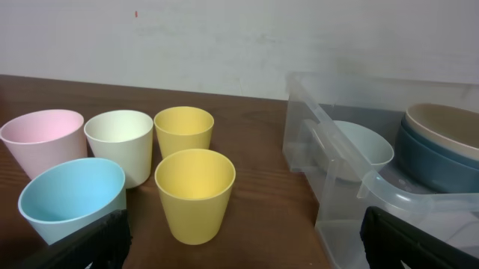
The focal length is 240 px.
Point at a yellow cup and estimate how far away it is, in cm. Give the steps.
Location: (195, 172)
Edges: (187, 149), (213, 236)
Span in pixels = sqrt((213 - 187)**2 + (236 - 149)**2) = 91 px
True span ~ 9.8 cm
Distance = focal length * true span / span in pixels = 240 * 9.8 / 91 = 25.8 cm
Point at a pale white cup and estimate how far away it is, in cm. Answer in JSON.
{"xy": [118, 130], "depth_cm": 32.5}
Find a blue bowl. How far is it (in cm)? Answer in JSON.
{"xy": [451, 178], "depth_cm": 33.4}
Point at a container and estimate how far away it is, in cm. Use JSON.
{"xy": [367, 101], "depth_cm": 40.2}
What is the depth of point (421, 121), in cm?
36.0
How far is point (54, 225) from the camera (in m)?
0.176
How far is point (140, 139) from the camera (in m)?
0.281
